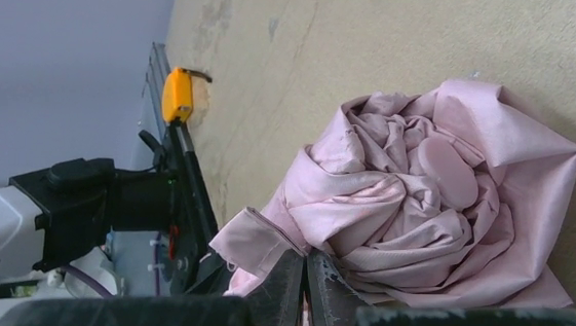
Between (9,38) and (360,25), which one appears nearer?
(360,25)

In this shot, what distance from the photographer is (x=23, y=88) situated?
65.4 cm

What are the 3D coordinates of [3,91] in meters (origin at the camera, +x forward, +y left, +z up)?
(0.647, 0.404, 0.103)

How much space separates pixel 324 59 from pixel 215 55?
0.700 feet

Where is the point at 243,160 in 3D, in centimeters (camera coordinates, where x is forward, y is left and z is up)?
(35.6, 3.4, 0.2)

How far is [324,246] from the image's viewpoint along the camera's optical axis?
0.125 meters

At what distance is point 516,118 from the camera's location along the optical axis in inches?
4.54

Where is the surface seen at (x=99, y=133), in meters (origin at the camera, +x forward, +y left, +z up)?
(0.743, 0.309, 0.049)

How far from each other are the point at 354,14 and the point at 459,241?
149 mm

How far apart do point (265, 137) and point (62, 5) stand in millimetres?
447

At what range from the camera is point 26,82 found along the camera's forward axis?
2.134 feet

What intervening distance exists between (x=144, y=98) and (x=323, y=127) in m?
0.535

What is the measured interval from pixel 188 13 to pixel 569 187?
51.3cm

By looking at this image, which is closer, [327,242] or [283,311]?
[283,311]

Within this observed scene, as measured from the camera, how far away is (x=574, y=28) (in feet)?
0.414

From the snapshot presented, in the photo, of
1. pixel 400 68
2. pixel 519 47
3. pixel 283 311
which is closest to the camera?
pixel 283 311

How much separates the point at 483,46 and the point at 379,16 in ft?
0.219

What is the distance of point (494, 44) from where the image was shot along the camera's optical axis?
15.1 cm

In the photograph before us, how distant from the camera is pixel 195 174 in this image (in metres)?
0.466

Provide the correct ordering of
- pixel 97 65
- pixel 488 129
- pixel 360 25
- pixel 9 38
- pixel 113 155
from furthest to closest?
pixel 113 155
pixel 97 65
pixel 9 38
pixel 360 25
pixel 488 129

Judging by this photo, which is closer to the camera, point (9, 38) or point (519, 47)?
point (519, 47)

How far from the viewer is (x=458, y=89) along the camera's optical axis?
12.7 cm

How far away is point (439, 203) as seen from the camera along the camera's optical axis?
0.120m
